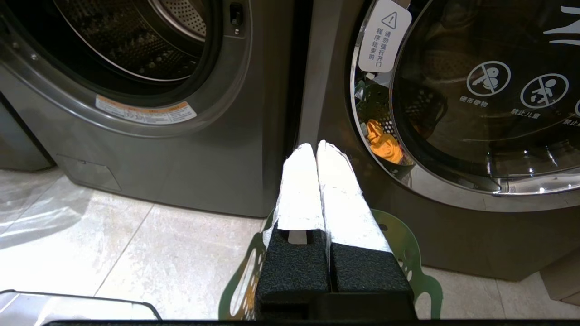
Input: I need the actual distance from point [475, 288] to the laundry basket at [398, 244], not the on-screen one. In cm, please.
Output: ~40.2 centimetres.
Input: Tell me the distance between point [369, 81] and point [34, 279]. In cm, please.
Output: ~89.2 centimetres.
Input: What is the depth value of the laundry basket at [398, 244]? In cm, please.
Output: ~54.9 centimetres.
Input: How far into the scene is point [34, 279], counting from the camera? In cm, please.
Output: ~71.2 centimetres.
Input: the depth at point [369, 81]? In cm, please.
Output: ~44.3 centimetres.
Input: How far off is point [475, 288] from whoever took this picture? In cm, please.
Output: ~76.8 centimetres.
